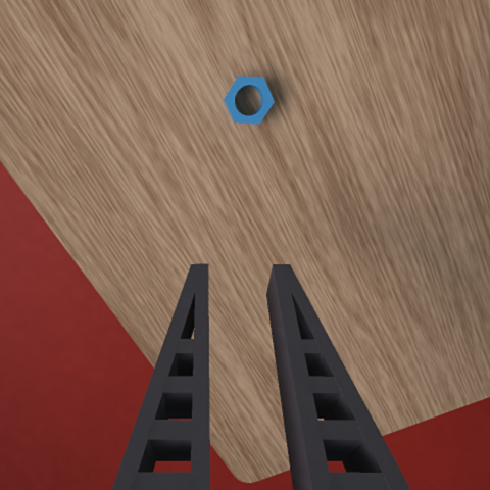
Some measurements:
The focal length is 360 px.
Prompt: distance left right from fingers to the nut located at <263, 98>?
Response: 1.6 centimetres to the right

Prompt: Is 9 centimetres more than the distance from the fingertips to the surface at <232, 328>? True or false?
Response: False

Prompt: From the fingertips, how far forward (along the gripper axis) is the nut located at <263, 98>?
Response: 9.1 centimetres

